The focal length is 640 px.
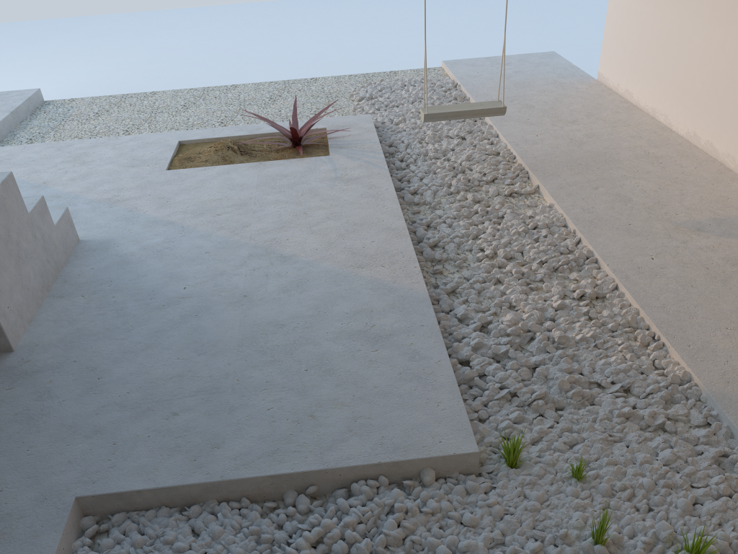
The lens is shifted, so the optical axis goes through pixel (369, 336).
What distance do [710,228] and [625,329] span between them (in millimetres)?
985

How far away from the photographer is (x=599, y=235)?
3.06 metres

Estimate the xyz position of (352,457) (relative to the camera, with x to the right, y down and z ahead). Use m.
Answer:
(-0.05, 0.36, 1.91)

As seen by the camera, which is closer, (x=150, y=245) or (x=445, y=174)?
(x=150, y=245)

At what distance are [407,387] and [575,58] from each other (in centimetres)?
792

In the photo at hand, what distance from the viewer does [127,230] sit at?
10.8 feet

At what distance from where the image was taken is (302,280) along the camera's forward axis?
277 centimetres

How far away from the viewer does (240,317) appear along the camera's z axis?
2560 millimetres

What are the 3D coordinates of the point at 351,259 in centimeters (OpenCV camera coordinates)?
(-8, -35, 290)

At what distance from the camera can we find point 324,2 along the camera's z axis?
13.4 meters

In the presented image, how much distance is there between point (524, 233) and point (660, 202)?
0.79 metres

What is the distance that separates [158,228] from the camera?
328cm

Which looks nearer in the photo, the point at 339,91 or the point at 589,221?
the point at 589,221

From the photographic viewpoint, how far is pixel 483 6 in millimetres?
11949

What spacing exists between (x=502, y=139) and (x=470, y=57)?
17.5 ft

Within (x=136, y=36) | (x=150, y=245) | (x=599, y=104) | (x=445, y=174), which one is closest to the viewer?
(x=150, y=245)

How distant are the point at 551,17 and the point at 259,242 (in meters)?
9.83

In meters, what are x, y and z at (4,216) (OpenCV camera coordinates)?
(-1.43, -0.47, 2.50)

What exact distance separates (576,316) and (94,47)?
1117 cm

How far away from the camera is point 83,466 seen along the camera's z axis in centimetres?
195

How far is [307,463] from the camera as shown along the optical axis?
1904 millimetres

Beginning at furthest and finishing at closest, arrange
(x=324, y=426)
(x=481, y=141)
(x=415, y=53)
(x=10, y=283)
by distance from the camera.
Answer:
(x=415, y=53) > (x=481, y=141) > (x=10, y=283) > (x=324, y=426)

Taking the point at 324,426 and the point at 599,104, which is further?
the point at 599,104
